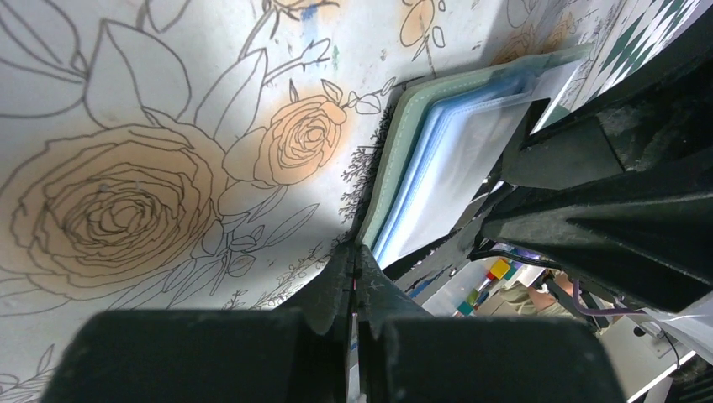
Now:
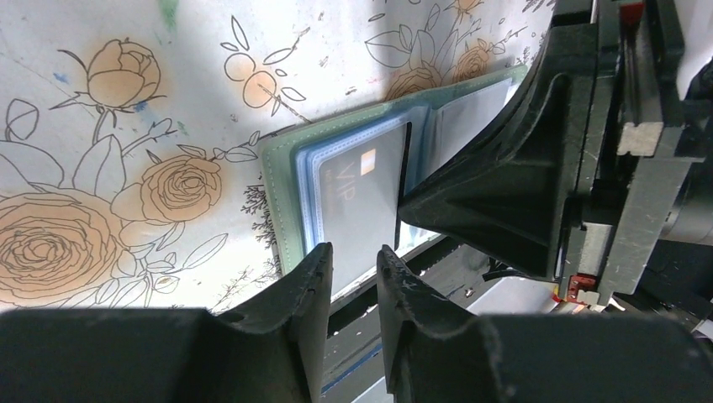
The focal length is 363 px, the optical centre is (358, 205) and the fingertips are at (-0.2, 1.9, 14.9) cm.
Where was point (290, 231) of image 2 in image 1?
[383, 205]
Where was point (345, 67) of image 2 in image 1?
[485, 15]
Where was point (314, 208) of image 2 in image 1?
[418, 179]
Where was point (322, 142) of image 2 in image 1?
[455, 99]
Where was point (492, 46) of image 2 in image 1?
[572, 23]
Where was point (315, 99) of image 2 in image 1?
[450, 49]
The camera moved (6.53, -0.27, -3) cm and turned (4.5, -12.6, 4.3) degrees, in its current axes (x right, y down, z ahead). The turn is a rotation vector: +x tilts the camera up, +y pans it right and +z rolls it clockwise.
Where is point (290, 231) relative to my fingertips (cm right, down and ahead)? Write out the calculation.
In image 1: (383, 205)
Lens distortion: small
Without the rotation = (383, 205) rotated by (-4.5, 12.6, -4.3) degrees = (467, 229)
Shift in x = 467 - 290 = 177 px
Pixels from centre = 467 - 358 = 109 px
Depth = (focal length × move right - pixels from centre × move ahead) / shift = (363 × 6.53 - 109 × (-3)) / 177 = (2370.39 - (-327)) / 177 = 2697.39 / 177 = 15.2 cm
Right of the camera = (x - centre x) × depth / focal length = (290 - 358) × 15.2 / 363 = -2.8 cm
Down from the camera = (y - centre y) × depth / focal length = (231 - 205) × 15.2 / 363 = 1.1 cm
From the fingertips = (right, down, depth) - fingertips = (-2.8, 1.1, 15.2) - (-0.2, 1.9, 14.9) = (-2.6, -0.8, 0.3) cm
If I closed now, would that point be between the fingertips? maybe
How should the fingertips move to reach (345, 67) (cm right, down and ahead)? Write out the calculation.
In image 1: (485, 15)
Lens distortion: small
Without the rotation = (485, 15) rotated by (-4.5, 12.6, -4.3) degrees = (561, 20)
Shift in x = 561 - 345 = 216 px
Pixels from centre = 561 - 358 = 203 px
Depth = (focal length × move right - pixels from centre × move ahead) / shift = (363 × 6.53 - 203 × (-3)) / 216 = (2370.39 - (-609)) / 216 = 2979.39 / 216 = 13.8 cm
Right of the camera = (x - centre x) × depth / focal length = (345 - 358) × 13.8 / 363 = -0.5 cm
Down from the camera = (y - centre y) × depth / focal length = (67 - 205) × 13.8 / 363 = -5.2 cm
From the fingertips = (right, down, depth) - fingertips = (-0.5, -5.2, 13.8) - (-0.2, 1.9, 14.9) = (-0.3, -7.1, -1.1) cm
If I closed now, would that point be between the fingertips? no
